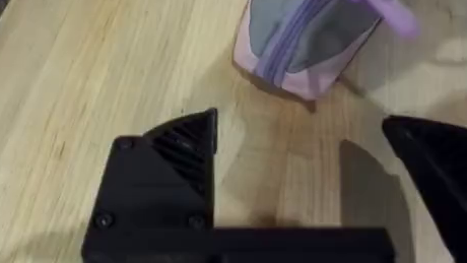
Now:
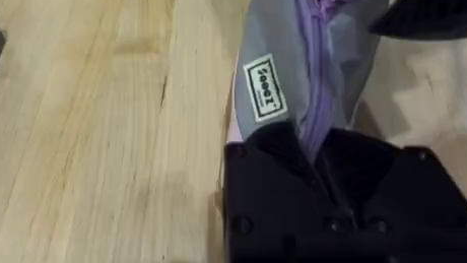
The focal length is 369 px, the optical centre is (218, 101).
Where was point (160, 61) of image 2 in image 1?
out of view
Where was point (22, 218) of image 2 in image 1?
[64, 57]
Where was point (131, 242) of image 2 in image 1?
[156, 93]
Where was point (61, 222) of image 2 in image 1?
[98, 67]
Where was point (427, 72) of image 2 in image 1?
[451, 6]
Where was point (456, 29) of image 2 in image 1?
moved
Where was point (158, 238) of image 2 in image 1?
[181, 94]
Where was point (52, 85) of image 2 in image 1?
out of view
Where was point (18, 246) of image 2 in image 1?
[59, 78]
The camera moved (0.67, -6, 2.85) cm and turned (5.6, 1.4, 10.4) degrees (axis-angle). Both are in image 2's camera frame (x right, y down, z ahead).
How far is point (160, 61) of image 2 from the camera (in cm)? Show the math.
Match in image 1: out of view, so can't triangulate
Depth by eye ≈ 30.0 cm
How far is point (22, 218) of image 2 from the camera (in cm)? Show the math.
Match in image 1: (64, 57)
Lens distortion: small
Without the rotation = (64, 57) rotated by (-5.6, -1.4, -10.4) degrees = (52, 122)
Disparity in y = 122 - 218 = -96 px
Pixels from centre = 122 - 101 = 21 px
Depth = (focal length * move down - pixels from centre * move ahead) / disparity = (369 * (-6) - 21 * 2.85) / (-96) = (-2214 - 59.85) / (-96) = -2273.85 / (-96) = 23.7 cm
